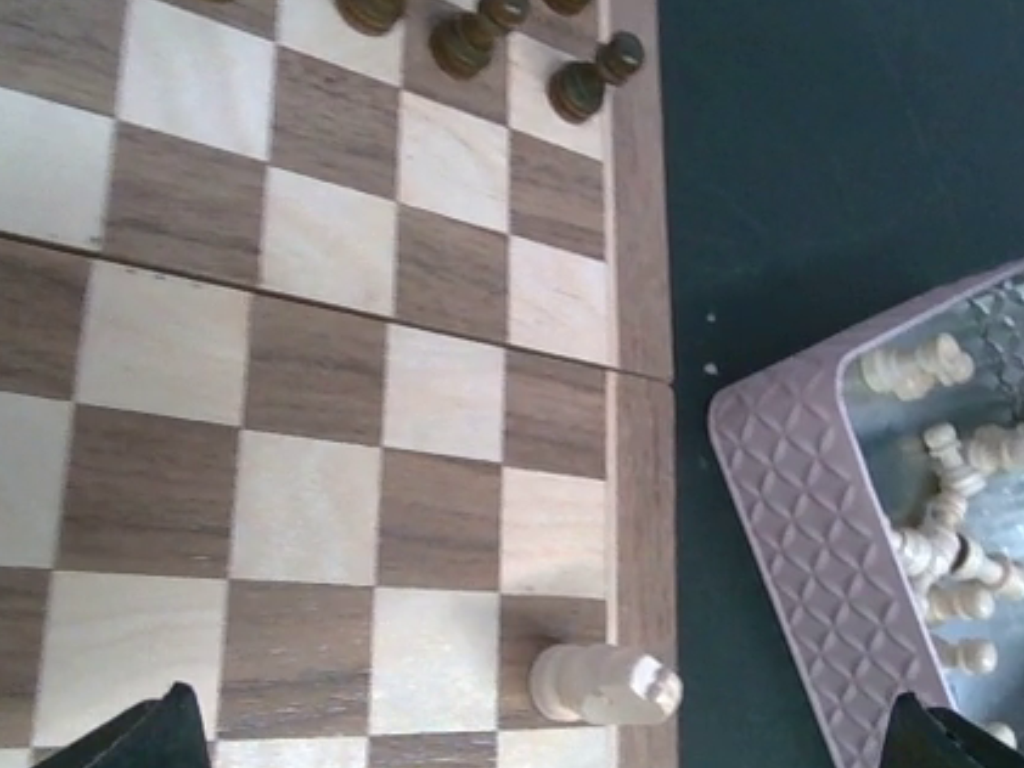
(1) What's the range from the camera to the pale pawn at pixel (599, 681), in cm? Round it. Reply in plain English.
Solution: From the viewpoint of this photo, the pale pawn at pixel (599, 681) is 20cm away.
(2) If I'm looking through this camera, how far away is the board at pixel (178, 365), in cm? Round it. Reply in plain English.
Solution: In this image, the depth of the board at pixel (178, 365) is roughly 18cm.
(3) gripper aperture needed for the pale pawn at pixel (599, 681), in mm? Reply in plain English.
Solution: A gripper closing on the pale pawn at pixel (599, 681) needs an opening of about 16mm.
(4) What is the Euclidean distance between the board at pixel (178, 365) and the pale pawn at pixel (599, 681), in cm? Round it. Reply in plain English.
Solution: Between the board at pixel (178, 365) and the pale pawn at pixel (599, 681), the distance is 11cm.
